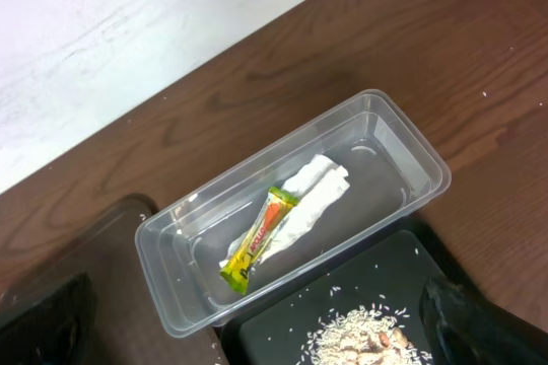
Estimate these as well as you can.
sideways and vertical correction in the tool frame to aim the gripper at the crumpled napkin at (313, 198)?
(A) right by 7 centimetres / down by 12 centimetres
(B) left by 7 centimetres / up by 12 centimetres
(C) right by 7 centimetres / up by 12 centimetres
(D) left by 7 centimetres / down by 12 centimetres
(A) right by 7 centimetres / down by 12 centimetres
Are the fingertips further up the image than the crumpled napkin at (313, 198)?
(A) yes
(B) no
(B) no
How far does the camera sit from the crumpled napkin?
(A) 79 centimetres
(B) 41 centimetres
(B) 41 centimetres
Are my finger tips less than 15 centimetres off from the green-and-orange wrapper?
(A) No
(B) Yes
(A) No
